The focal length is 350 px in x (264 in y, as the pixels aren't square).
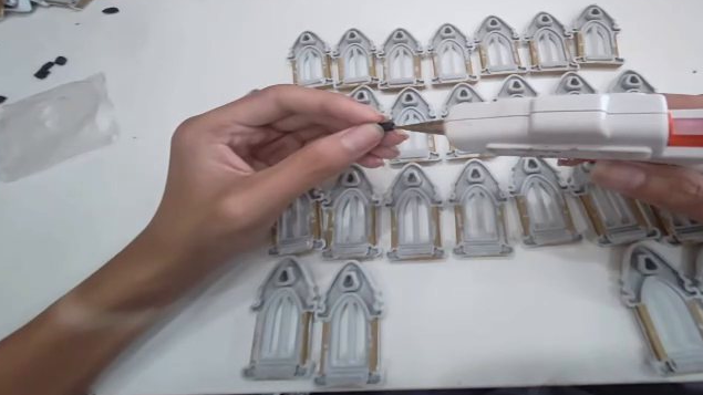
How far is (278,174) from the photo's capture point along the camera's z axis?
16.2 cm

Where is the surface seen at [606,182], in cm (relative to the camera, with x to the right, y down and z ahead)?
(9.2, -0.5, 11.4)

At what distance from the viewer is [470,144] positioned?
123mm

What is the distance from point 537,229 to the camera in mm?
211

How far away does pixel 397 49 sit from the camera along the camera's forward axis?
0.829 ft

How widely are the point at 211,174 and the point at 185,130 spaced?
0.03 metres

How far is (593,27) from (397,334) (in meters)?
0.31

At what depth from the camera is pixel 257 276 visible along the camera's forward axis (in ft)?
0.88

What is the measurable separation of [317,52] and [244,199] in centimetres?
19.0

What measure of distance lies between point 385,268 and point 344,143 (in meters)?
0.12

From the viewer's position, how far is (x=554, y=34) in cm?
21.2

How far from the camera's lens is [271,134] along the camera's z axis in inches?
7.55

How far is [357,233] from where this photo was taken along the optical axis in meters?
0.25

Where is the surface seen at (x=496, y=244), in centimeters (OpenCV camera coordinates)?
(8.7, 3.8, 21.5)

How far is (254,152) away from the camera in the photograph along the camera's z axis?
20.1cm

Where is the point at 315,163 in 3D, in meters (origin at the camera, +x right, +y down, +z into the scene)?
(-0.015, -0.020, 0.159)
